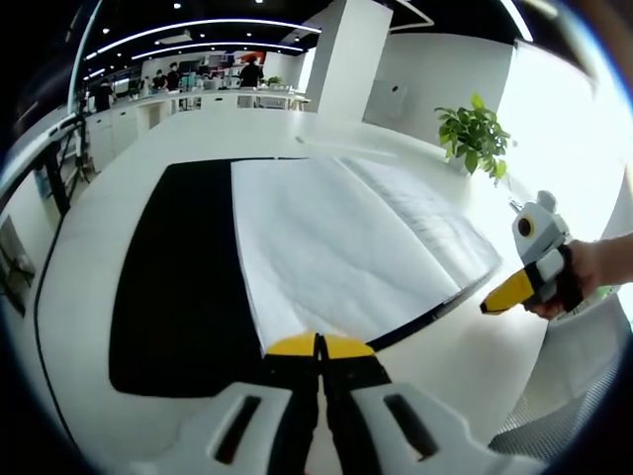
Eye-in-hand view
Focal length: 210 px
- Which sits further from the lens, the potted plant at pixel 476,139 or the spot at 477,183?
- the spot at 477,183
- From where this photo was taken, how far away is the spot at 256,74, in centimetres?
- 318.8 cm
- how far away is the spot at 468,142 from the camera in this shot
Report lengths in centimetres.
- 61.4 cm
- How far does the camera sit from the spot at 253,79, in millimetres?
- 3242 mm
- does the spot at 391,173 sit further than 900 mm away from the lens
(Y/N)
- N
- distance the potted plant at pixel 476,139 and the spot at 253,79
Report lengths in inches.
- 172.9 in
